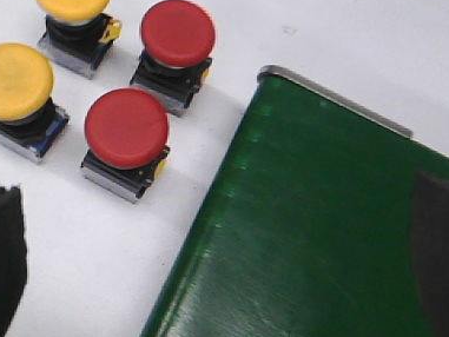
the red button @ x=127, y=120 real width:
3.7 cm
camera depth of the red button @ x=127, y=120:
26.1 cm
